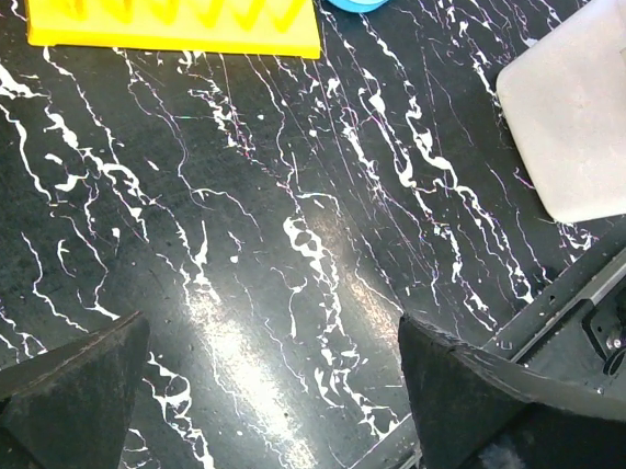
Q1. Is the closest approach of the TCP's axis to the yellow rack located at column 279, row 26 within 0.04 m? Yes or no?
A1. Yes

